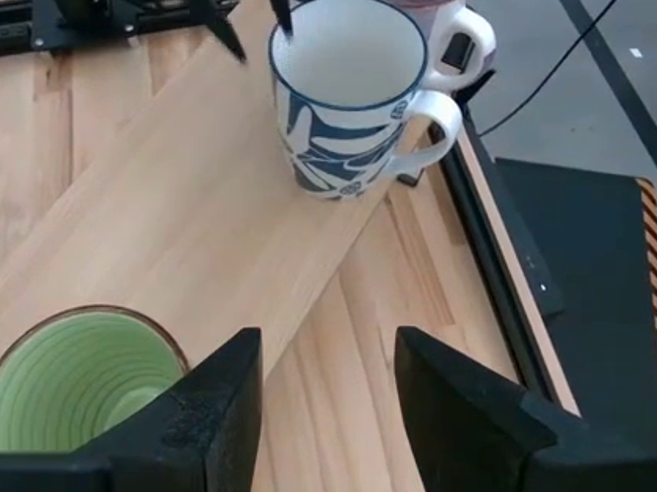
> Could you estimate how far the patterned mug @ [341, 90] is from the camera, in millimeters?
The depth is 273 millimeters.
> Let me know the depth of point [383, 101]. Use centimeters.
Maybe 26.9 centimeters.
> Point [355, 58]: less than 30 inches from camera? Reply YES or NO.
YES
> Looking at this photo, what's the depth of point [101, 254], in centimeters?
33.4 centimeters.
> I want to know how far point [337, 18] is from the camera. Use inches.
11.5 inches, roughly.
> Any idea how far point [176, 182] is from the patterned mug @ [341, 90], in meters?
Straight line: 0.151 meters.
